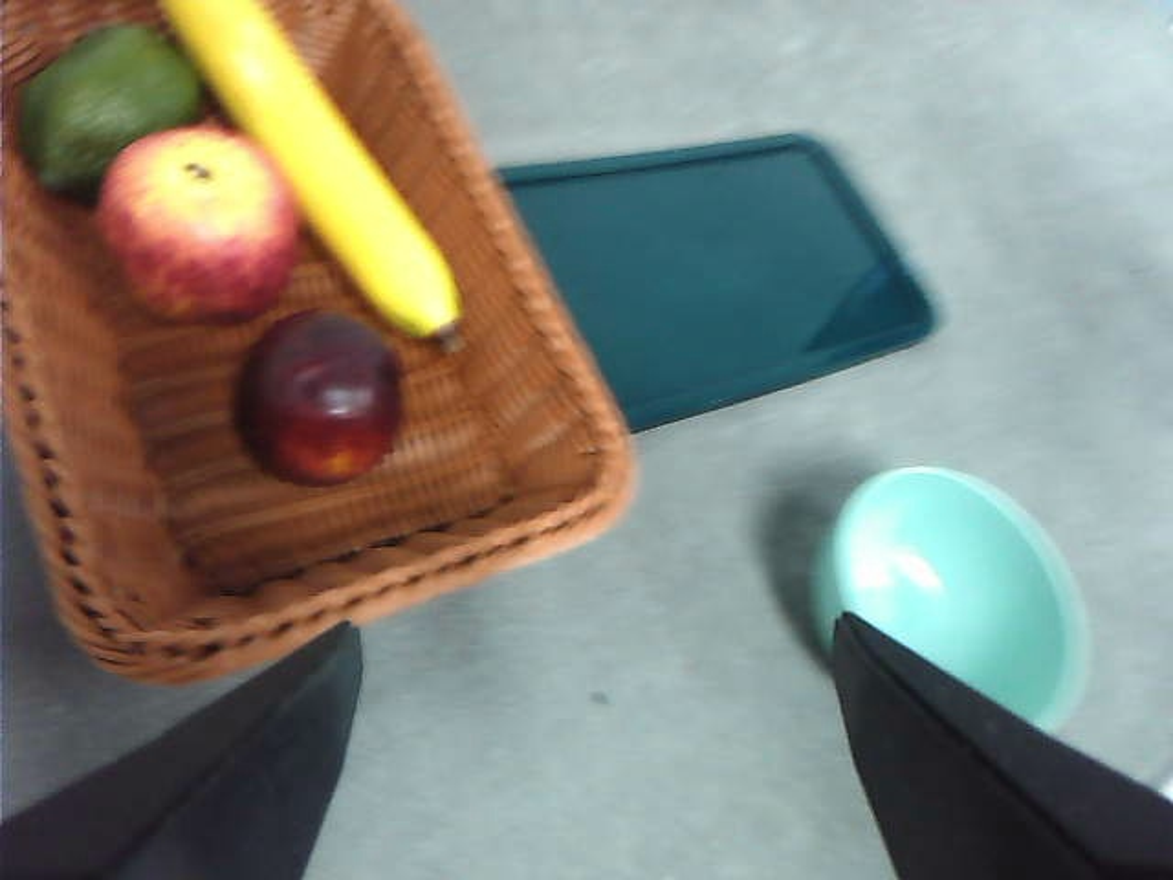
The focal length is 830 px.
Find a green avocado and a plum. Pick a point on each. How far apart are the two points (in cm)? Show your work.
Green avocado: at (109, 96), depth ~ 32.3 cm
Plum: at (325, 393), depth ~ 29.2 cm
Gap across the image ~ 14.9 cm
Depth gap = 32.3 - 29.2 = 3.1 cm
Total distance = sqrt(gap across the image**2 + depth gap**2) = sqrt(14.9**2 + 3.1**2) = 15.2 cm
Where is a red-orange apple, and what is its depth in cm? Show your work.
Pixel: (198, 220)
Edge pixels: (125, 275), (279, 172)
Apparent size = sqrt((279 - 125)**2 + (275 - 172)**2) = 185 px
True size ~ 6.8 cm
Depth = focal length * true size / apparent size = 830 * 6.8 / 185 = 30.5 cm
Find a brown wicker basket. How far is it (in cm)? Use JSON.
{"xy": [552, 497], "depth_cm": 32.9}
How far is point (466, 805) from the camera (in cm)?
31.1
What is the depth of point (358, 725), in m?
0.31
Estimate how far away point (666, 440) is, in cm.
41.5
